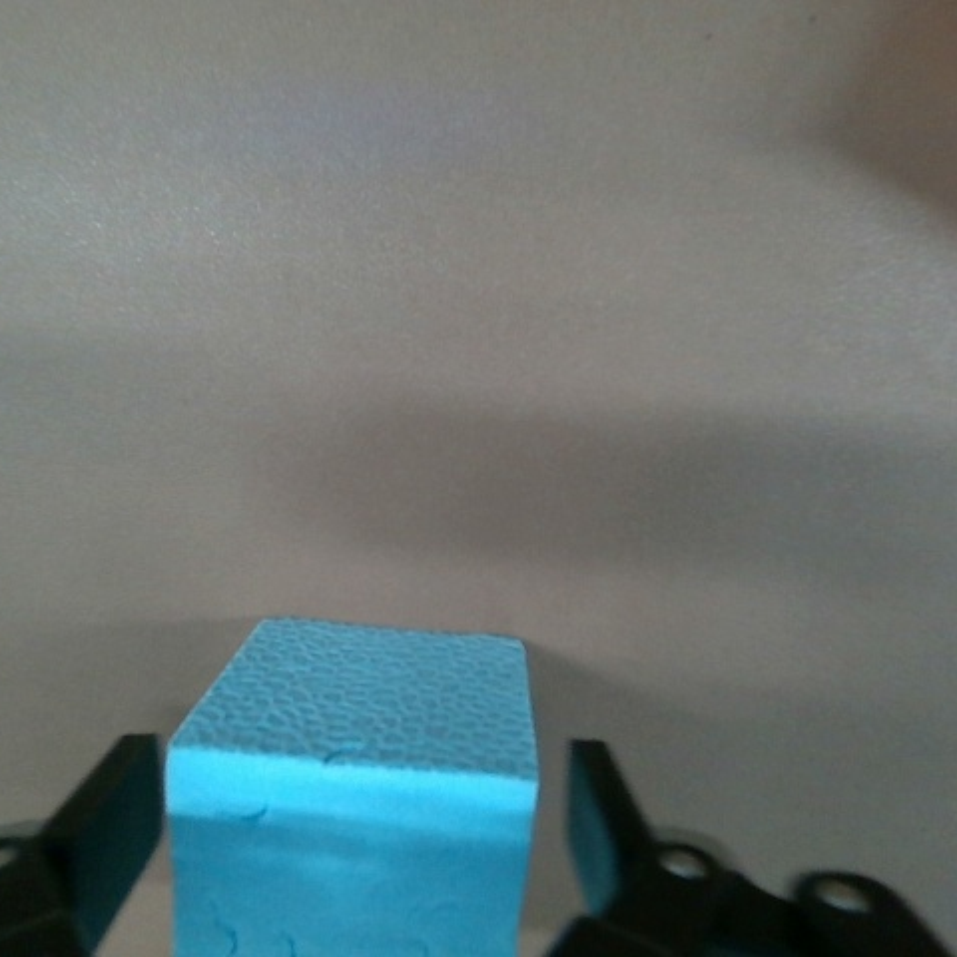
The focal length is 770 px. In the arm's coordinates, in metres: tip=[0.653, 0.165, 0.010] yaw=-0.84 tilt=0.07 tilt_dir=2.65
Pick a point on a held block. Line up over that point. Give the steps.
Held block: pixel (353, 800)
Going straight down, the gripper lands at: (370, 762)
Gap right in the image ≈ 0.003 m
Gap up in the image ≈ 0.017 m (measured in the arm's xy plane; from this camera angle, the point appears below the landing spot)
Image right, in the arm's axes = (cos(yaw), sin(yaw)) = (cos(-0.84), sin(-0.84)) = (0.667, -0.745)
Image up, in the arm's axes = (-sin(yaw), cos(yaw)) = (0.745, 0.667)
Move = gap right × image right + gap up × image up = 0.003 × (0.667, -0.745) + 0.017 × (0.745, 0.667) = (0.015, 0.009) m
Goal = tip + move = (0.653, 0.165) + (0.015, 0.009) = (0.668, 0.174) m
Distance to move = √(0.015² + 0.009²) = 0.017 m
Lined up before moving (within 0.02 m)? 0.017 < 0.02, so yes
